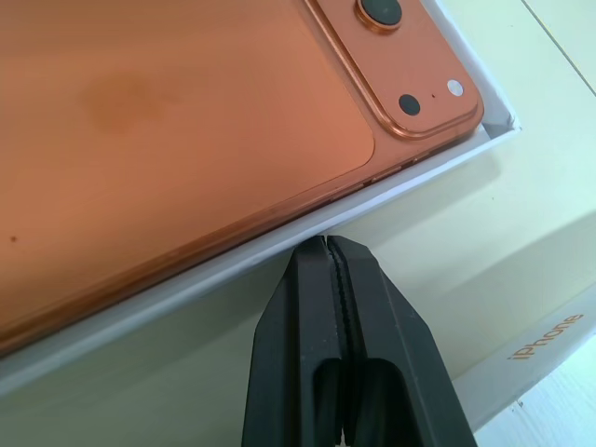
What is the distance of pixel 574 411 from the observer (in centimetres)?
10.5

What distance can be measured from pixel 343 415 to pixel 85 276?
0.054m

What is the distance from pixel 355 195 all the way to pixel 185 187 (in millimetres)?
41

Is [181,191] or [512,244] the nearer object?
[181,191]

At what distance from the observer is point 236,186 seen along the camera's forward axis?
0.082 m

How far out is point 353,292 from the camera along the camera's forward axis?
2.70 inches

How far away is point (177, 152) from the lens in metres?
0.083

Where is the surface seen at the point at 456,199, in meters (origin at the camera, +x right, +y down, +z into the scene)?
(0.056, -0.008, 0.125)

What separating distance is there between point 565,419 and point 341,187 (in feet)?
0.306

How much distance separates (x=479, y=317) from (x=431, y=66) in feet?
0.249

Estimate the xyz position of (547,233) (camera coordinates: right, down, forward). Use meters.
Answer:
(0.092, 0.004, 0.132)

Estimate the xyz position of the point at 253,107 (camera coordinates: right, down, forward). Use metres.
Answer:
(-0.009, -0.028, 0.088)

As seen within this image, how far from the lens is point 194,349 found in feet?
0.280

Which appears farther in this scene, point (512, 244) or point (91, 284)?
point (512, 244)

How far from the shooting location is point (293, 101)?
9.1 cm

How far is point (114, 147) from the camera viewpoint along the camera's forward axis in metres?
0.080

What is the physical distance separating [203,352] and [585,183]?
0.158 meters

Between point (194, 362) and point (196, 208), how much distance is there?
1.40 inches

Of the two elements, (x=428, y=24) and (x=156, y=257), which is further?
(x=428, y=24)

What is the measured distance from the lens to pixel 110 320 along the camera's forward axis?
0.074 metres

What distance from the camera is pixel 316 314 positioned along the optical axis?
0.065 metres
